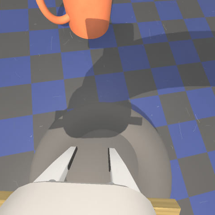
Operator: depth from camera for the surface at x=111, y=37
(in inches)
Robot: approximately 7.4in
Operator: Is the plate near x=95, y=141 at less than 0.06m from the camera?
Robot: no
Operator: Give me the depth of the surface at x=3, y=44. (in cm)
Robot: approximately 15.8cm
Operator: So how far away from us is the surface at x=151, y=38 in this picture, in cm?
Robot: approximately 19.7cm
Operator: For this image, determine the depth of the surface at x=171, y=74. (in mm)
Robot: approximately 186mm
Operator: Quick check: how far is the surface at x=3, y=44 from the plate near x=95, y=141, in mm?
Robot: approximately 227mm
